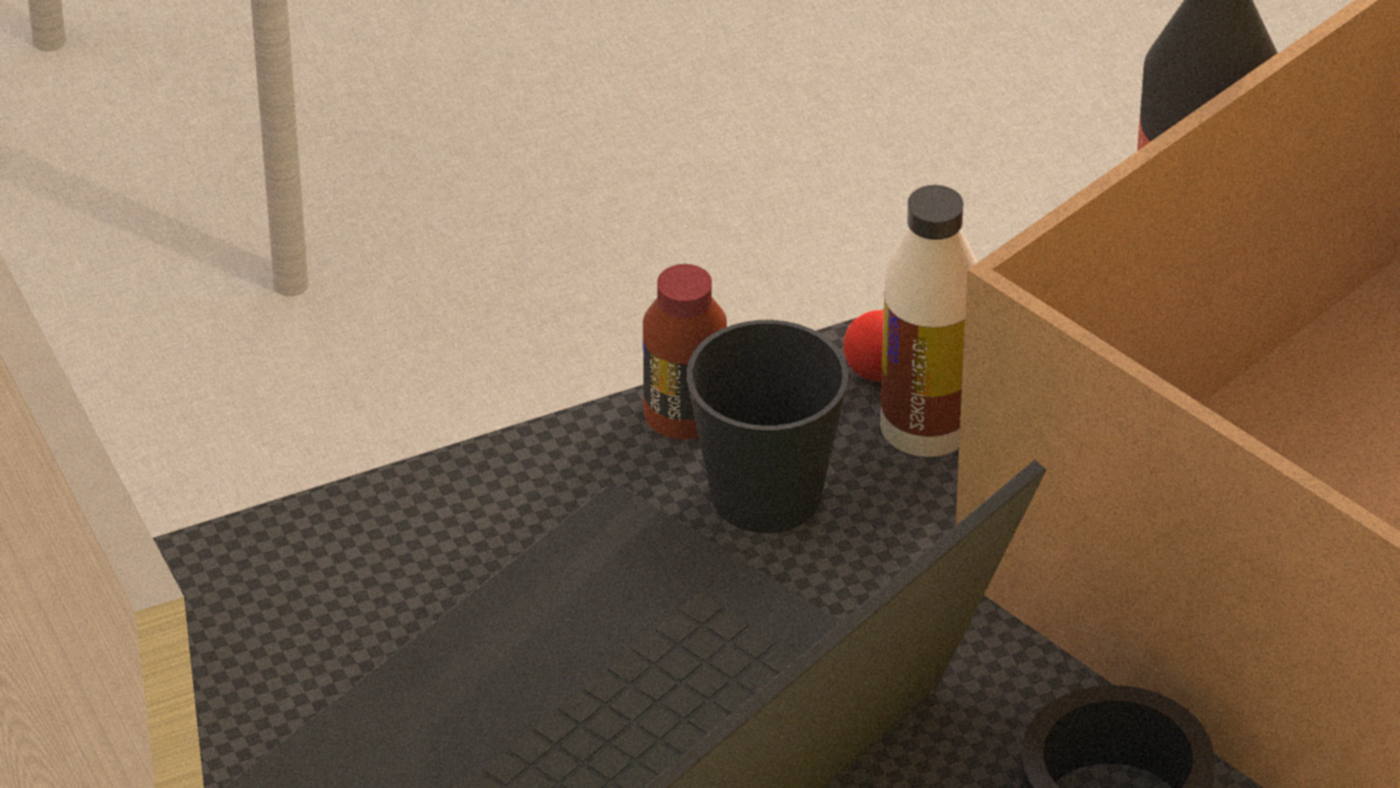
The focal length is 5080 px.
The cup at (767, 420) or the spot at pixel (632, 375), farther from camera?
My answer is the spot at pixel (632, 375).

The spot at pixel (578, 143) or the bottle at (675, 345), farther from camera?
My answer is the spot at pixel (578, 143).

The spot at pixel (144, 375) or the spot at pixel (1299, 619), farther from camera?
My answer is the spot at pixel (144, 375).

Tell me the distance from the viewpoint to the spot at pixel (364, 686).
2.65 metres or so.

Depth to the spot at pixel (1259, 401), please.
The spot at pixel (1259, 401) sits about 2.82 metres away.

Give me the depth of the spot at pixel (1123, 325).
It's 2.71 metres away.

